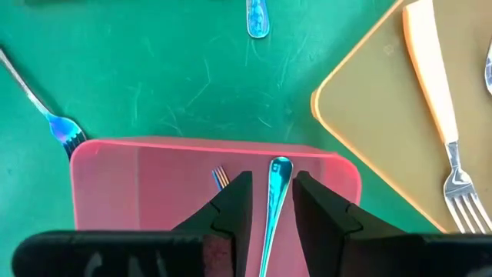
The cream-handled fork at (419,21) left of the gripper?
no

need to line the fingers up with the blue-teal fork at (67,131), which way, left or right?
Left, no doubt.

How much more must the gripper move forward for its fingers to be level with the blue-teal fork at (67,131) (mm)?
Around 122 mm forward.

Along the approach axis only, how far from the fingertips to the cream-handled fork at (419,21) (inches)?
4.0 in ahead.

